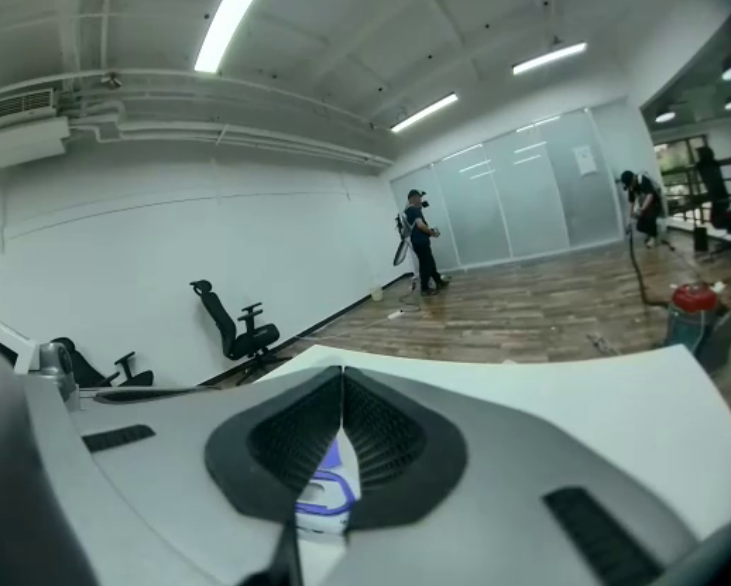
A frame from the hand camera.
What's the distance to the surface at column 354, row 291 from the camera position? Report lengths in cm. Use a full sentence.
Seen from the camera, the surface at column 354, row 291 lies at a depth of 368 cm.

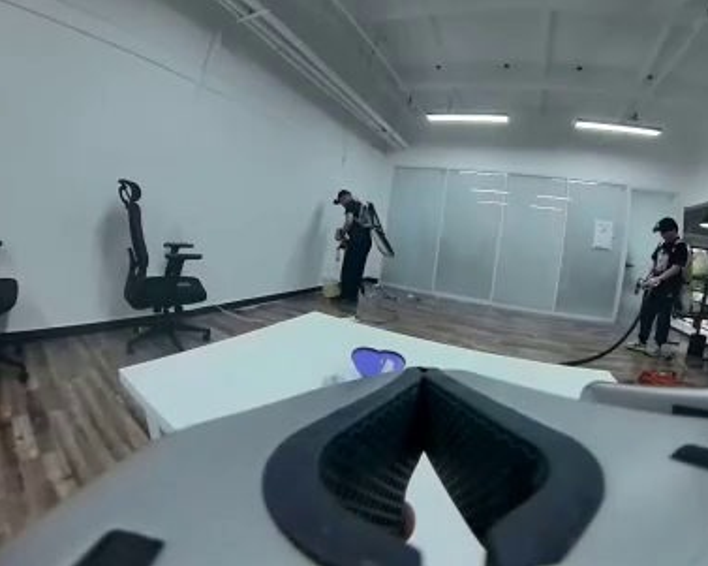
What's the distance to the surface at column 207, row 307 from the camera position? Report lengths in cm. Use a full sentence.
Seen from the camera, the surface at column 207, row 307 lies at a depth of 275 cm.

